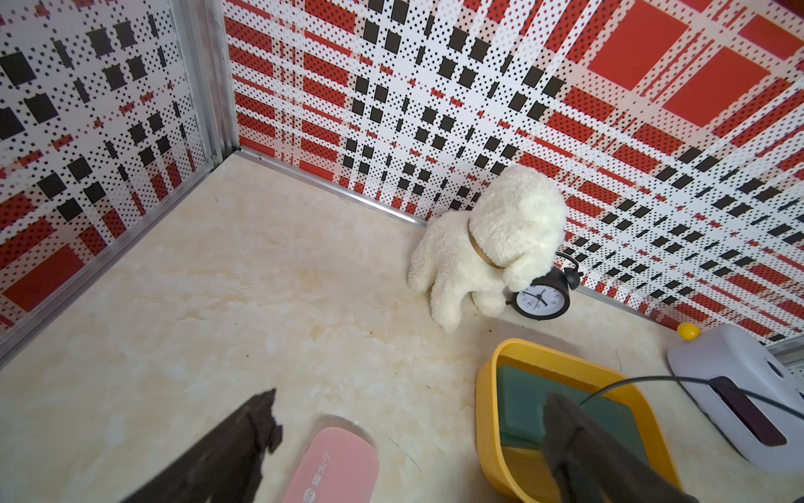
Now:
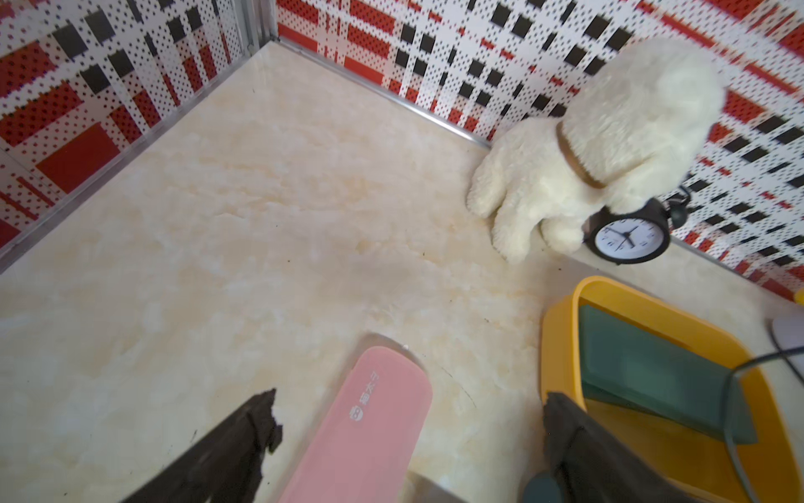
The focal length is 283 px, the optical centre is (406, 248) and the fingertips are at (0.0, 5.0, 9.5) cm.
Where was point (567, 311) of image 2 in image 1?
[489, 372]
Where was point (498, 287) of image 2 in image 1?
[437, 355]
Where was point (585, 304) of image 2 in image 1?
[503, 365]
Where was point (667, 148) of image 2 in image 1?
[533, 247]
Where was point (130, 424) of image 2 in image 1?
out of view
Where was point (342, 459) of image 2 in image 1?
out of view
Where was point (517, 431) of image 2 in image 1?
[458, 489]
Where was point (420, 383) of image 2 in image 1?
[368, 457]
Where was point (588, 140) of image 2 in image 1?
[485, 238]
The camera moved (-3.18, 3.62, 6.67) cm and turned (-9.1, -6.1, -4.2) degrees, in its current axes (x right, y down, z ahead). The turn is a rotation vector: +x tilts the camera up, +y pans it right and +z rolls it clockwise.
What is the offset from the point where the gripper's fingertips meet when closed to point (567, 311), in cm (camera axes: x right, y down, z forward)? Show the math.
In image 1: (489, 372)
Lens distortion: small
Without the rotation = (489, 372) rotated by (9.1, 6.1, 4.2) degrees = (509, 331)
Shift in x = 509 - 567 = -58 px
Pixels from centre = 509 - 406 = 103 px
Depth = (focal length * move right - pixels from centre * move ahead) / shift = (283 * (-3.18) - 103 * 6.67) / (-58) = (-899.94 - 687.01) / (-58) = -1586.95 / (-58) = 27.4 cm
Right of the camera ≈ 15.6 cm
Down from the camera ≈ 5.7 cm
Offset = (right, down, depth) - fingertips = (15.6, 5.7, 27.4) - (0.0, 5.0, 9.5) = (15.6, 0.7, 17.9) cm
Is that point where the fingertips would close? no
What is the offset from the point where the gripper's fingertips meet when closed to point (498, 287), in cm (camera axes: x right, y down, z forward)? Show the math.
In image 1: (437, 355)
Lens distortion: small
Without the rotation = (437, 355) rotated by (9.1, 6.1, 4.2) degrees = (460, 310)
Shift in x = 460 - 498 = -38 px
Pixels from centre = 460 - 406 = 54 px
Depth = (focal length * move right - pixels from centre * move ahead) / shift = (283 * (-3.18) - 54 * 6.67) / (-38) = (-899.94 - 360.18) / (-38) = -1260.12 / (-38) = 33.2 cm
Right of the camera ≈ 10.8 cm
Down from the camera ≈ 4.3 cm
Offset = (right, down, depth) - fingertips = (10.8, 4.3, 33.2) - (0.0, 5.0, 9.5) = (10.8, -0.7, 23.7) cm
Is that point where the fingertips would close? no
